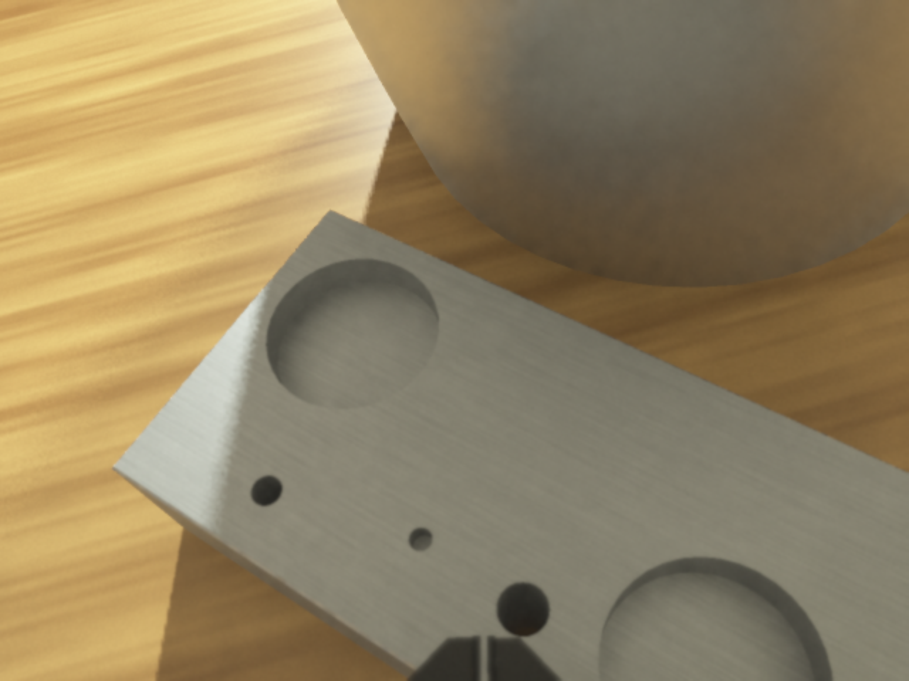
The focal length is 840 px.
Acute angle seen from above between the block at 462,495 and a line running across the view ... 32°
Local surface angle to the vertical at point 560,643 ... 90°
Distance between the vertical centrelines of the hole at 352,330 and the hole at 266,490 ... 3 cm
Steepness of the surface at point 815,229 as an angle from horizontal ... 77°
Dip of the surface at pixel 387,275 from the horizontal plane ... 89°
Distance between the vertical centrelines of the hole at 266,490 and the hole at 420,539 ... 3 cm
